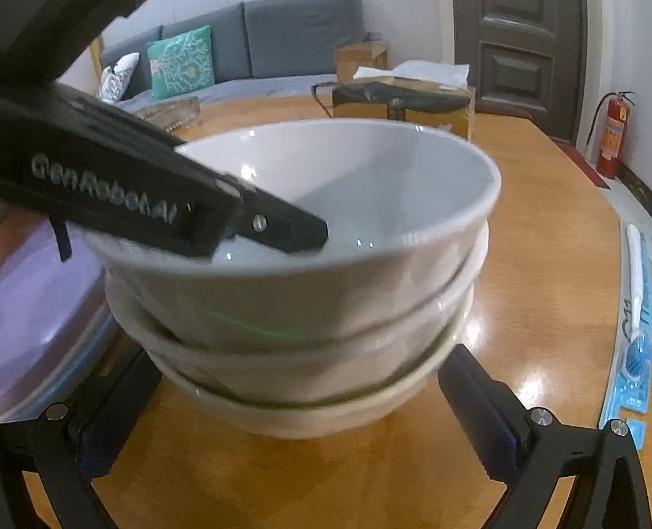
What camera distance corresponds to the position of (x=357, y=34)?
1.290m

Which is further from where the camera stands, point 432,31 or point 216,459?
point 432,31

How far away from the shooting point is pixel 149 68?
1561 millimetres

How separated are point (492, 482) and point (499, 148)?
354 mm

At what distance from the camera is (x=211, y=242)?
81mm

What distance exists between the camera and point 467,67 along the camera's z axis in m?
0.301

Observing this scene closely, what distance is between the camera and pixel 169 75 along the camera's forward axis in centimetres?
142.2

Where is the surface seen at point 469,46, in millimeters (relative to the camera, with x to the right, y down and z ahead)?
(837, -1206, 1417)

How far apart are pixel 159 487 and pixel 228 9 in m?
1.939

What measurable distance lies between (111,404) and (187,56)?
1886mm

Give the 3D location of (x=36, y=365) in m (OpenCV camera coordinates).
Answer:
(-0.121, 0.045, 0.093)

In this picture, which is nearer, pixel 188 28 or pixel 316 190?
pixel 316 190

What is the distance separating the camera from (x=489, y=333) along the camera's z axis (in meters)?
0.150

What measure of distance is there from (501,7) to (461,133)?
180.0 centimetres

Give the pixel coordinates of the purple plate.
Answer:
[12,314]

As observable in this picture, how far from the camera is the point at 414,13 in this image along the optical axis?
124.1cm

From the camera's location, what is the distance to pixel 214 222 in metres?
0.079

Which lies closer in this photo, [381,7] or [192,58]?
[381,7]
